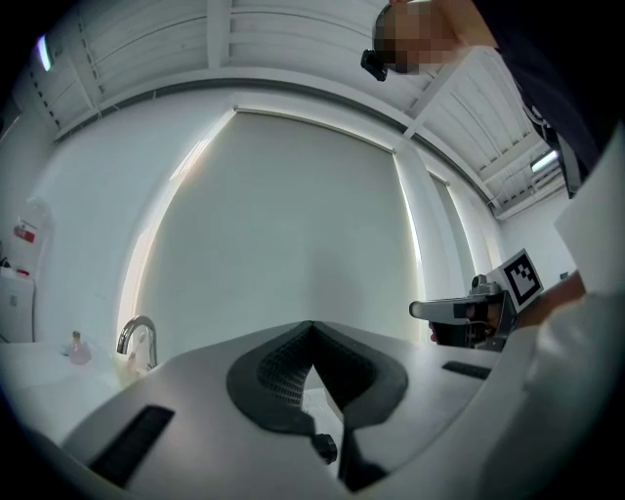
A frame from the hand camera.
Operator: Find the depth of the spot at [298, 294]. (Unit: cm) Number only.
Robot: 62.0
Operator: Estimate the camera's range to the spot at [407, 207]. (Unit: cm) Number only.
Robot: 108.6
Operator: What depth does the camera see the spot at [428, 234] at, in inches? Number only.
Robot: 37.0
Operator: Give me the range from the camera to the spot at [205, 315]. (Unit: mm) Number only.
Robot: 482
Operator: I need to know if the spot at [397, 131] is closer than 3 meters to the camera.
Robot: Yes.
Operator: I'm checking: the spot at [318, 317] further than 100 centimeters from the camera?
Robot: No.
